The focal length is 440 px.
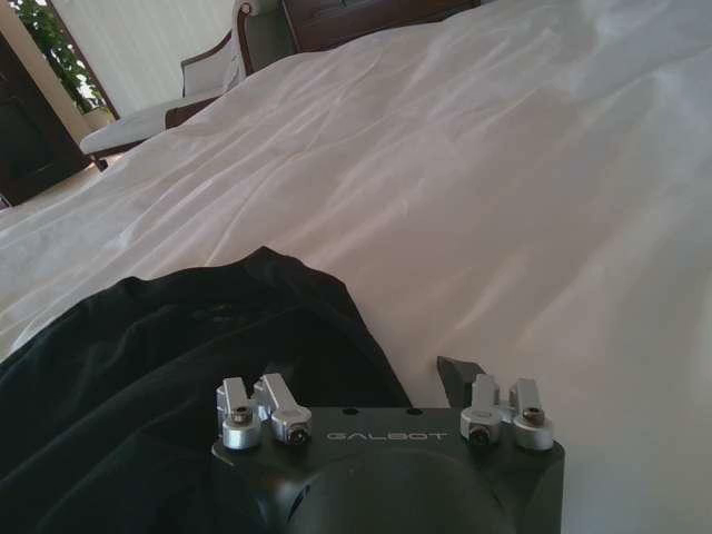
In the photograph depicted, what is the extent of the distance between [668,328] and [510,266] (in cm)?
8.9

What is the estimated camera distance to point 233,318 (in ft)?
0.894

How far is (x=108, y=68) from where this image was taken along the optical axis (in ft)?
12.080

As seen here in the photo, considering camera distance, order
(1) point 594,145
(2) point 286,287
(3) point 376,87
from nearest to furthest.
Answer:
1. (2) point 286,287
2. (1) point 594,145
3. (3) point 376,87

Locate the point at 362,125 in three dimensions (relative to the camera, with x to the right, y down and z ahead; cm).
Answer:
(1.4, -19.0, 56.9)

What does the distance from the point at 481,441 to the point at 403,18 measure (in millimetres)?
2801

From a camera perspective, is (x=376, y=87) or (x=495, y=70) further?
(x=376, y=87)

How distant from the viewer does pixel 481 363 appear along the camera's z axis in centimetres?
21.8

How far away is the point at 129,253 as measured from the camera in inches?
17.77

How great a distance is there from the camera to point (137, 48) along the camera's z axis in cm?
350.2

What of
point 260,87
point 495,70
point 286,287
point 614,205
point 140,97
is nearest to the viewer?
point 286,287

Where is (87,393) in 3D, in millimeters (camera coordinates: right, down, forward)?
(-148, 69, 242)

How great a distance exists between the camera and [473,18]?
3.126ft

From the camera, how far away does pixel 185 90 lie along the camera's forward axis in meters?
3.500

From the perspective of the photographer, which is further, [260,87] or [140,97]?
[140,97]

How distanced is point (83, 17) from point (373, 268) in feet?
14.196

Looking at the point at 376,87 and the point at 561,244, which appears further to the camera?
the point at 376,87

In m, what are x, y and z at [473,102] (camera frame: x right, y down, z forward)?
(0.142, -0.195, 0.505)

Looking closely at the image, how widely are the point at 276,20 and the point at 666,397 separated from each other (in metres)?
3.076

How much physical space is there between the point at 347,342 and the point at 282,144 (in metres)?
0.434

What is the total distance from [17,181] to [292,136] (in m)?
4.482

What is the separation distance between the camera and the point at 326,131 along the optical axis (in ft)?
1.905

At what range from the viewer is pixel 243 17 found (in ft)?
8.129
